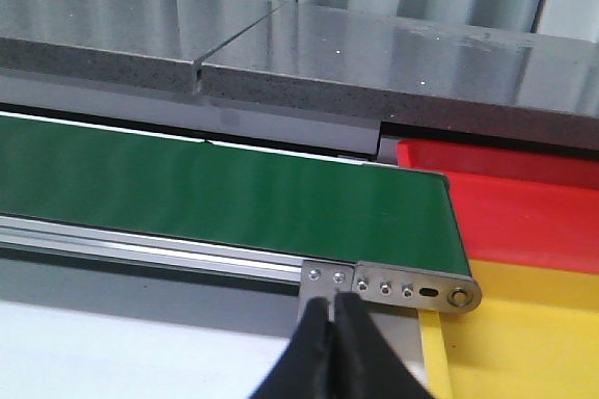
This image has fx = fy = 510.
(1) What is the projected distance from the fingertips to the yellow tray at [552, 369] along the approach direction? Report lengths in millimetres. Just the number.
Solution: 192
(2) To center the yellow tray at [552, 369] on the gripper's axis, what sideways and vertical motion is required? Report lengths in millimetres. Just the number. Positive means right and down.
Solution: (+149, +164)
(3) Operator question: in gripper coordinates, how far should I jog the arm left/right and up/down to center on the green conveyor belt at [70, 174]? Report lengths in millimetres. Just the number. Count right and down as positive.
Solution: (-198, +49)
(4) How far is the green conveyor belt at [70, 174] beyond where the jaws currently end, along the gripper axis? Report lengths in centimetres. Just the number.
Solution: 26.7
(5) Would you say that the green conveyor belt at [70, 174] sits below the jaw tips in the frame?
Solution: no
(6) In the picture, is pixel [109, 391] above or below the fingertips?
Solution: below
